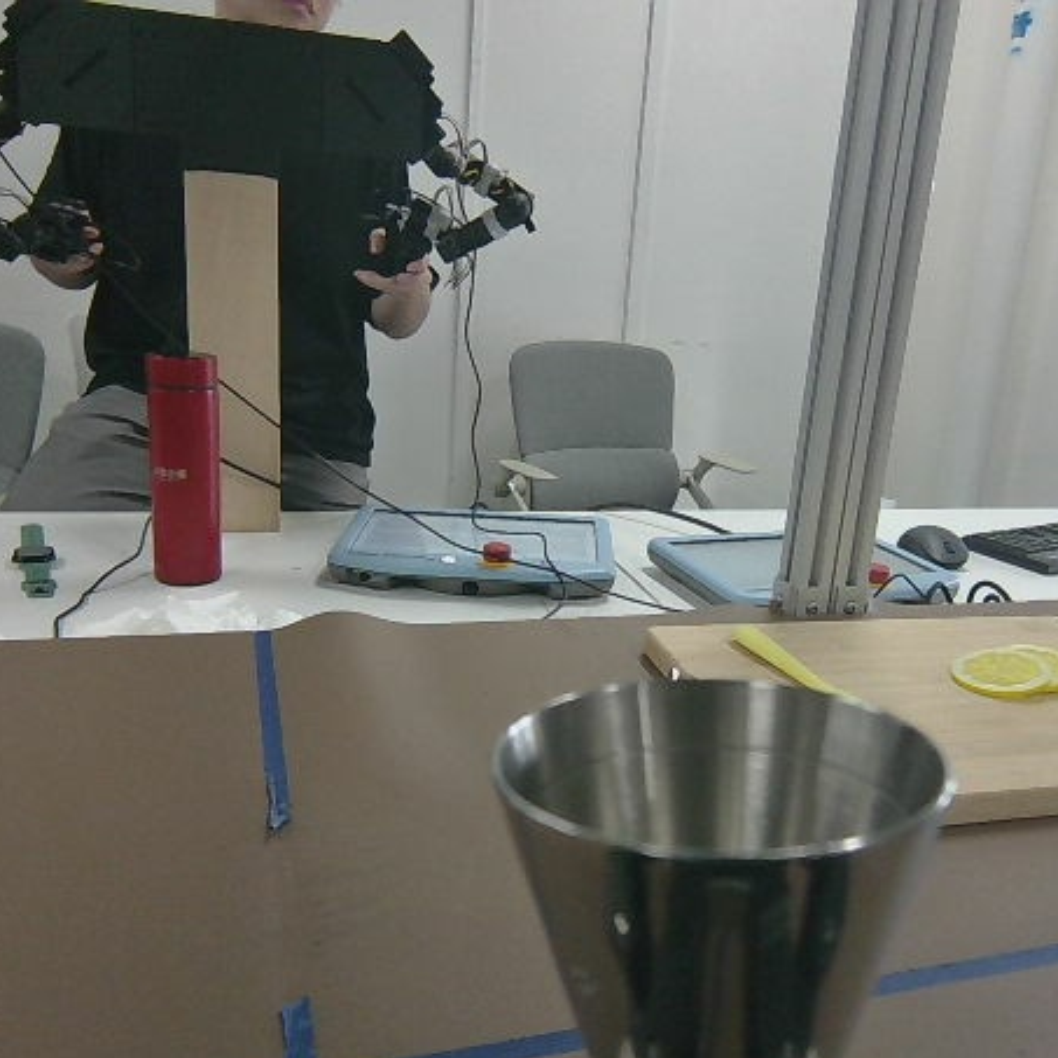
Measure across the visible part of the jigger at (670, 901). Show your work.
Real size ≈ 3.7 cm
Endpoints: (538, 901), (902, 901)
Apparent size = 902 − 538 = 364 px
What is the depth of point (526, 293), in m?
2.590
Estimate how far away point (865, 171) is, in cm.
70.9
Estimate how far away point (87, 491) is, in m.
1.385
